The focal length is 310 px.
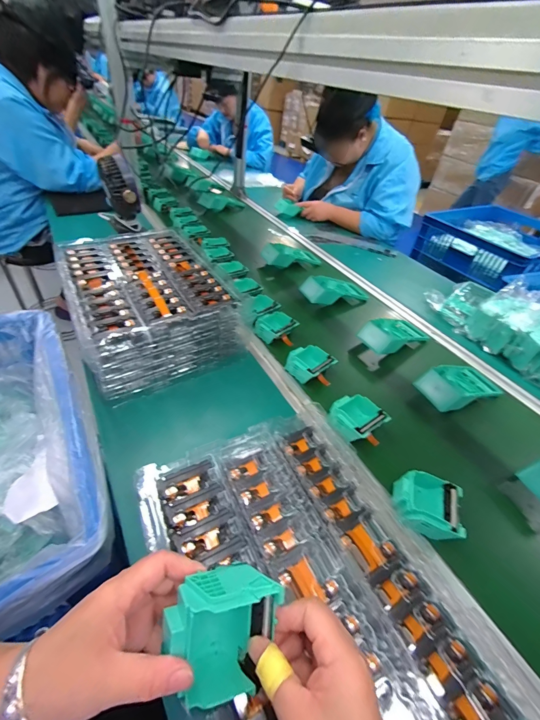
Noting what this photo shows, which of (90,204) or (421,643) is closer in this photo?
(421,643)

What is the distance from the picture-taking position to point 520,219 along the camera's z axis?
185.0 cm

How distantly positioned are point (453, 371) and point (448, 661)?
1.650ft

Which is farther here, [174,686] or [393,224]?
[393,224]

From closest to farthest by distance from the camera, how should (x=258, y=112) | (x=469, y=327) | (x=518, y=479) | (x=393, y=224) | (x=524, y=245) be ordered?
(x=518, y=479) → (x=469, y=327) → (x=393, y=224) → (x=524, y=245) → (x=258, y=112)

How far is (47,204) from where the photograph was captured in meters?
1.241

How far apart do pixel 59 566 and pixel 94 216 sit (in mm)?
1076

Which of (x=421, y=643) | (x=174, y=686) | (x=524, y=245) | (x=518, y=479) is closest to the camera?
(x=174, y=686)

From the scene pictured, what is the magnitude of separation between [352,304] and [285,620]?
76.9 centimetres

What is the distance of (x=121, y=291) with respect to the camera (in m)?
0.560

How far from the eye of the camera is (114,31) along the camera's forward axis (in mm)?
945

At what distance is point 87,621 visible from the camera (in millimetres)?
211

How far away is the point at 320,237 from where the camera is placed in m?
1.208

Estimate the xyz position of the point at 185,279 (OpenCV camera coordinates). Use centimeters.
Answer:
(-16.3, -15.4, 60.3)

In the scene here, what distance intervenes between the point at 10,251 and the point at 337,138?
1365 millimetres

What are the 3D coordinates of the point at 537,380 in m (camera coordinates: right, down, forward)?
(0.608, 0.047, 0.715)

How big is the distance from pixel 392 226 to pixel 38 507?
1353mm

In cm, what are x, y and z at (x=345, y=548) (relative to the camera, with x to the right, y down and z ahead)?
(8.8, 21.9, 36.5)

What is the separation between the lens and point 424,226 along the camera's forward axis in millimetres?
1533

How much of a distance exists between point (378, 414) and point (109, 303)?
49.2 centimetres

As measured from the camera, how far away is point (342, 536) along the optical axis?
374mm

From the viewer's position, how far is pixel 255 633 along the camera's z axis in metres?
0.237

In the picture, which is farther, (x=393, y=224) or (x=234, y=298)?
(x=393, y=224)
